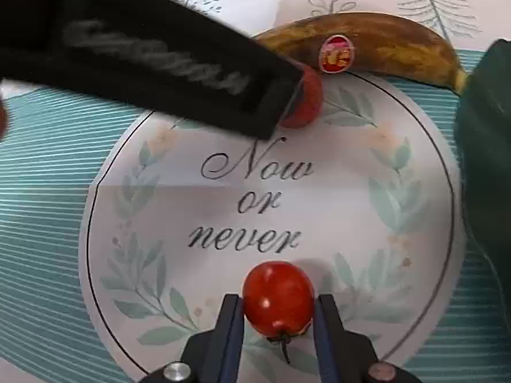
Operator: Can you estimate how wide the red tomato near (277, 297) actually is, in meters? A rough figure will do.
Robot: around 0.03 meters
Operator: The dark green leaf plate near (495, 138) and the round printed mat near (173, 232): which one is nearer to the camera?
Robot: the dark green leaf plate
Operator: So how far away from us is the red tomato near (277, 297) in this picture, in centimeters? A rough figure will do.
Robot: around 12 centimeters
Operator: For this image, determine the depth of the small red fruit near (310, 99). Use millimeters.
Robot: around 166 millimeters
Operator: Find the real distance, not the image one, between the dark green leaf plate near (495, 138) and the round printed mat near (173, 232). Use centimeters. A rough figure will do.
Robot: around 16 centimeters
